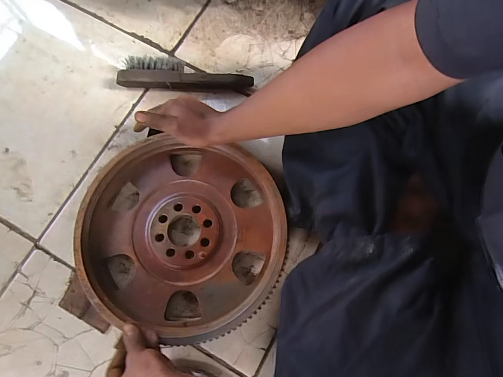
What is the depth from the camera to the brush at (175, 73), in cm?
54.1
